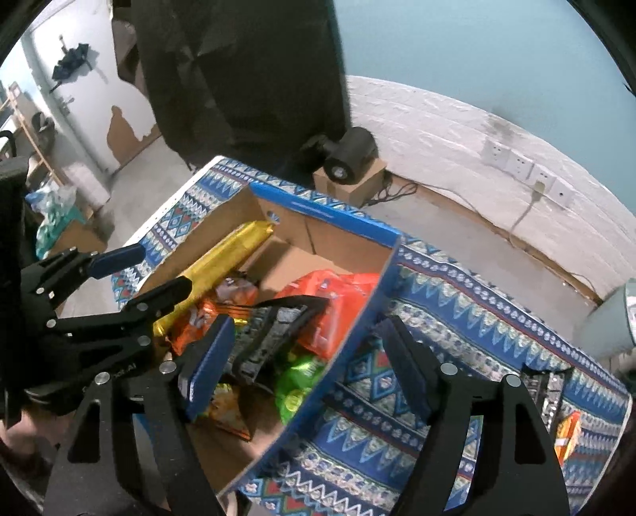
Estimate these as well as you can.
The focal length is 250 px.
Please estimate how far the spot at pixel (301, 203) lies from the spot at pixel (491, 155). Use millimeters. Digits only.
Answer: 663
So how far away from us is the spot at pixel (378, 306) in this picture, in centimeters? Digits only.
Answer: 25
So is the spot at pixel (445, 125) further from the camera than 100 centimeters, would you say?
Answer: nope
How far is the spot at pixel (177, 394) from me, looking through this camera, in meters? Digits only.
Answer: 0.06
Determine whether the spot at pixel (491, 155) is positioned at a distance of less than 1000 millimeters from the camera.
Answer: yep
